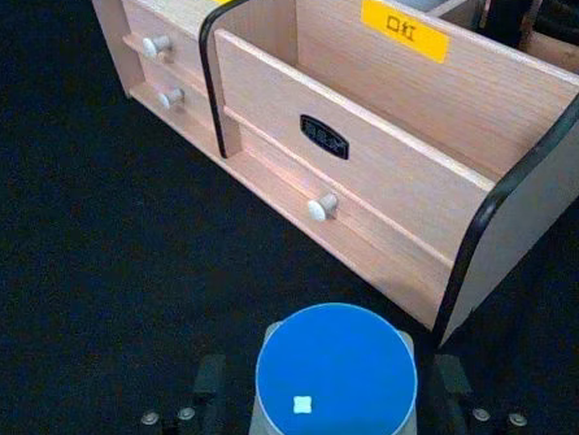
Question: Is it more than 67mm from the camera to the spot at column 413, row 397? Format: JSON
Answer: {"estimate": true}

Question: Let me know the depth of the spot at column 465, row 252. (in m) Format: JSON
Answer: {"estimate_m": 0.177}

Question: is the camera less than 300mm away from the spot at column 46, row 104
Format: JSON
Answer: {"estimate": false}

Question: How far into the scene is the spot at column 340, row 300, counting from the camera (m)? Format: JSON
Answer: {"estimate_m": 0.255}

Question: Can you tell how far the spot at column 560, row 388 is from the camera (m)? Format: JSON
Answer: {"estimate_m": 0.216}

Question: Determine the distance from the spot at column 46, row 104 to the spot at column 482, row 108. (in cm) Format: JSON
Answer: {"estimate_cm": 30.3}

